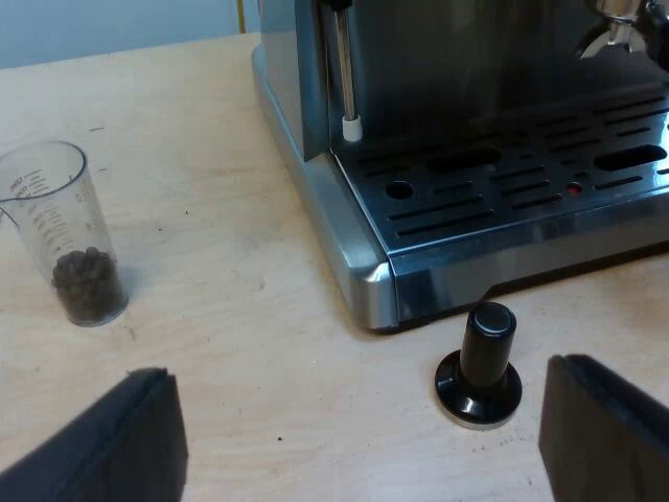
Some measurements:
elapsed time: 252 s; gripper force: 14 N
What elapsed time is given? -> The elapsed time is 252 s.
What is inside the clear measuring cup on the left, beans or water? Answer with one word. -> Beans
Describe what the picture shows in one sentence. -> A metal espresso machine stands on a light wooden surface, with a black tamper-like object in front of it, a clear measuring cup holding some dark beans to the left, and dark gripper fingers at the bottom corners.
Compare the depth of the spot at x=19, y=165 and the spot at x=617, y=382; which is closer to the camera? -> the spot at x=617, y=382
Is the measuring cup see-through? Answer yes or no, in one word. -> Yes
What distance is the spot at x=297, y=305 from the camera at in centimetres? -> 42.5 cm
